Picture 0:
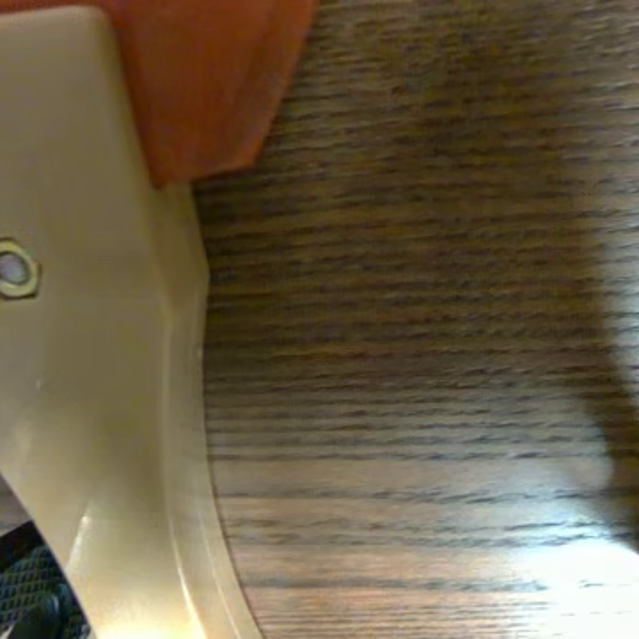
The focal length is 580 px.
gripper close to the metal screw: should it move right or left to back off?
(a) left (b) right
b
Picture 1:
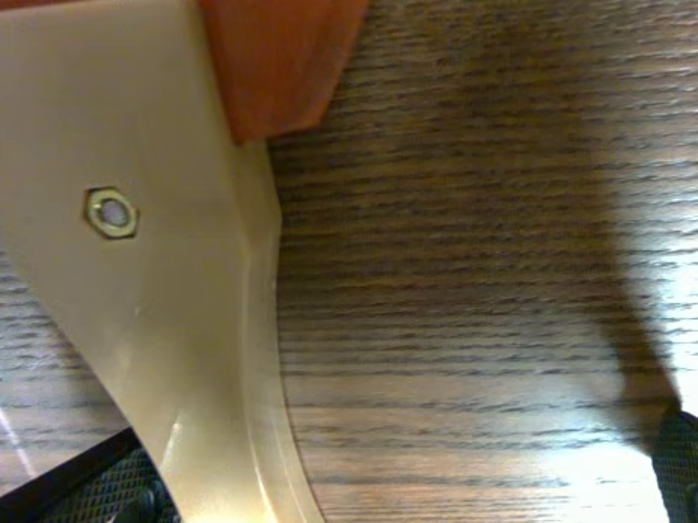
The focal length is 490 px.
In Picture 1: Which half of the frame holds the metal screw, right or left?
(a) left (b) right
a
